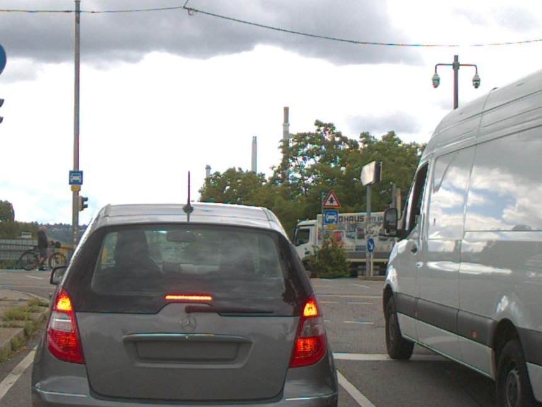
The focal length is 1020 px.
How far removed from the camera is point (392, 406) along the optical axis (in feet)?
27.9

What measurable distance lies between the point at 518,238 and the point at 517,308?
492 mm

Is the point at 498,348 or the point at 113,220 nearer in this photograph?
the point at 113,220

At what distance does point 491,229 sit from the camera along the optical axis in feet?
26.7

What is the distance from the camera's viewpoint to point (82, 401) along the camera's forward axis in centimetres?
537

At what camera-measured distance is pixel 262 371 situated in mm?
5493

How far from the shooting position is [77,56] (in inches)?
1826

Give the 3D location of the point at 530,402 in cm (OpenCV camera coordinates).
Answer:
(181, 132, 724)

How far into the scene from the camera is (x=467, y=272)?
8669mm

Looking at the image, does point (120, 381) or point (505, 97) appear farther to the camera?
point (505, 97)

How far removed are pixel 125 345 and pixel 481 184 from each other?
418 centimetres

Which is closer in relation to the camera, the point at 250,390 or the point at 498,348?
the point at 250,390

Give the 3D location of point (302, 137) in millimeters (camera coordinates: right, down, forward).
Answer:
(2324, -4629, 75378)

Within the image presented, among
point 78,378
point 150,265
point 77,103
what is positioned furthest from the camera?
point 77,103

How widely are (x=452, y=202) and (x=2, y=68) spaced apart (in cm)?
858

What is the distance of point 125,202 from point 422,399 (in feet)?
12.9

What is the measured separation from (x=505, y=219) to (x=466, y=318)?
1198mm

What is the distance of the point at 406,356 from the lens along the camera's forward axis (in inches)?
439

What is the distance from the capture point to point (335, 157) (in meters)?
73.4

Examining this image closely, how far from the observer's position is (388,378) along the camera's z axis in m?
10.1

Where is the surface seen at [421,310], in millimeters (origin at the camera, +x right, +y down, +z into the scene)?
(1502, 1015, 10288)

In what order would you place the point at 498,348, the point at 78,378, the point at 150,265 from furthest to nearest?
the point at 498,348
the point at 150,265
the point at 78,378

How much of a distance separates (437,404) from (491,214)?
1612mm
